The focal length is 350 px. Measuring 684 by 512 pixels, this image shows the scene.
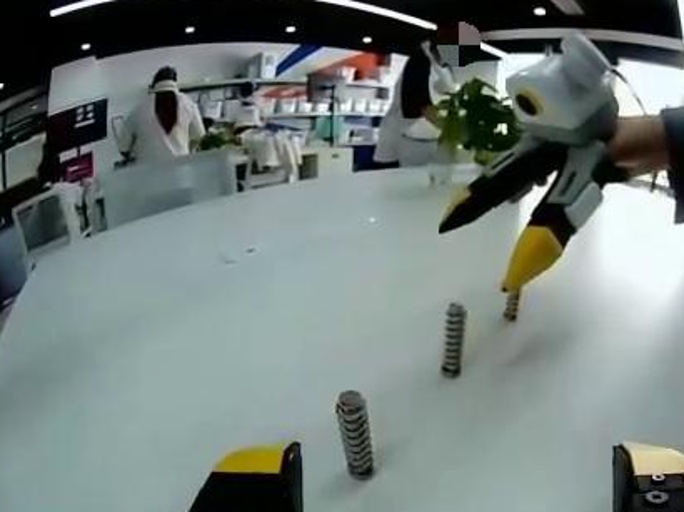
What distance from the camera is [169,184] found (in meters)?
1.048

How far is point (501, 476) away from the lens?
158 mm

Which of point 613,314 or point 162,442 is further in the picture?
point 613,314

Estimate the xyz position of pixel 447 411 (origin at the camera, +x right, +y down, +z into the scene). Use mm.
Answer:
(69, 107, 216)

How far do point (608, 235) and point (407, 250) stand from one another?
466mm

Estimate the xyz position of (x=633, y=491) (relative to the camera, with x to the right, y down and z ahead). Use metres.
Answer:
(0.071, 0.061, 0.052)

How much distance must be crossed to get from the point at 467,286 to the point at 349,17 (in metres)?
4.867

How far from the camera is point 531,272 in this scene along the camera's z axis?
0.673ft

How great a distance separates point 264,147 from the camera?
247.0 centimetres

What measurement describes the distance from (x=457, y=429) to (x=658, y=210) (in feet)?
4.162

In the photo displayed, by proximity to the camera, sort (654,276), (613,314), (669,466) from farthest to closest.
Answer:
(654,276), (613,314), (669,466)

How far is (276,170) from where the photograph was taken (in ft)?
8.532

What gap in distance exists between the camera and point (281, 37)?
3.881 m

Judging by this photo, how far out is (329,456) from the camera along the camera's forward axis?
0.190 m

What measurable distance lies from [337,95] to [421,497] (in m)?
3.992

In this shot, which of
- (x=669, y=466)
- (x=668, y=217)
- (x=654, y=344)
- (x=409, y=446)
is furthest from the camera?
(x=668, y=217)

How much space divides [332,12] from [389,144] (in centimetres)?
363.0

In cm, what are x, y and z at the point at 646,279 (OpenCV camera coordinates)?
(46.0, 2.5, 39.0)

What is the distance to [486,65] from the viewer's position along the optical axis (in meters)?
4.222

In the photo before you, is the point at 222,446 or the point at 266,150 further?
the point at 266,150

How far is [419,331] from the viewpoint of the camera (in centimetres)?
31.8

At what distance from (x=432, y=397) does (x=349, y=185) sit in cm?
95.3

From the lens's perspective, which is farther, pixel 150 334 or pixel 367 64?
pixel 367 64
